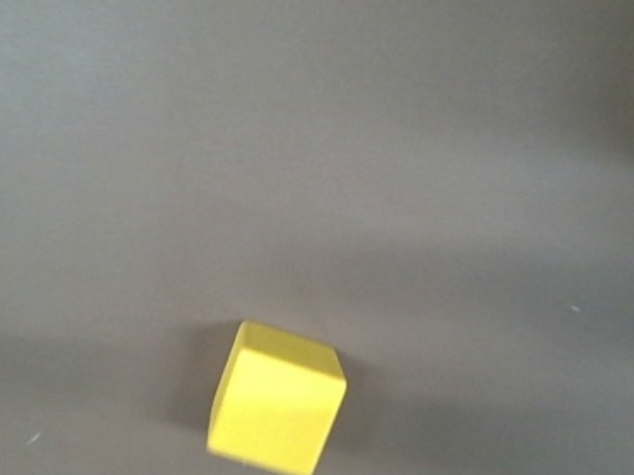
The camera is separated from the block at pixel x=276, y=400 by two hundred eighty-five millimetres.
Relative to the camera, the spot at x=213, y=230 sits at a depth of three hundred eighteen millimetres.
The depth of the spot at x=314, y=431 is two hundred eighty-nine millimetres.
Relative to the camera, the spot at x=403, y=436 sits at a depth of three hundred forty-five millimetres.
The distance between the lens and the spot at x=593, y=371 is three hundred forty-nine millimetres.
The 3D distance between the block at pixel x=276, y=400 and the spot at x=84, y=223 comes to one hundred twenty-five millimetres.
